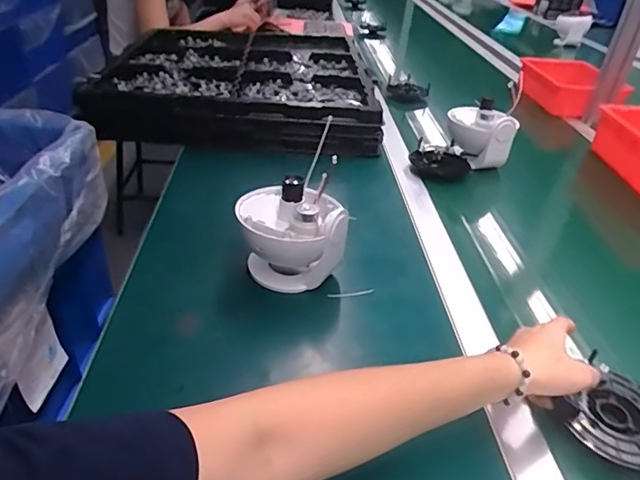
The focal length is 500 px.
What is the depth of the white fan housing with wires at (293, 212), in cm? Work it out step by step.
Edge pixels: (328, 116), (327, 278)
Physical span: about 18.0 cm
Apparent span = sqrt((328 - 327)^2 + (278 - 116)^2) = 162 px
Distance = focal length * physical span / apparent span = 500 * 18.0 / 162 = 55.6 cm
